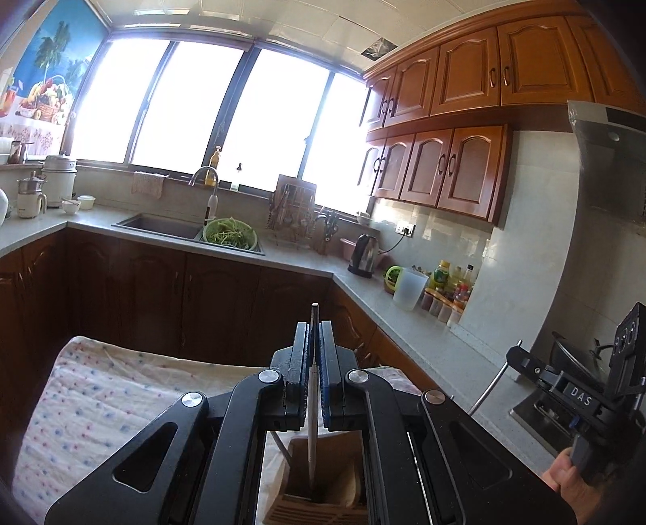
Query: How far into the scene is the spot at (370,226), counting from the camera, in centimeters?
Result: It's about 198.0 centimeters away.
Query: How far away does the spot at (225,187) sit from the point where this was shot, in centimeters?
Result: 155.0 centimeters or so.
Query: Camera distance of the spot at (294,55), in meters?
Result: Around 1.430 meters.
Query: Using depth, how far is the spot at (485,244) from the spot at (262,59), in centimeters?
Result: 197.8 centimeters or so.
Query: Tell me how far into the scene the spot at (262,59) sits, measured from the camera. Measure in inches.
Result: Around 55.7 inches.
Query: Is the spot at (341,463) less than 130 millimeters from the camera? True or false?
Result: False.
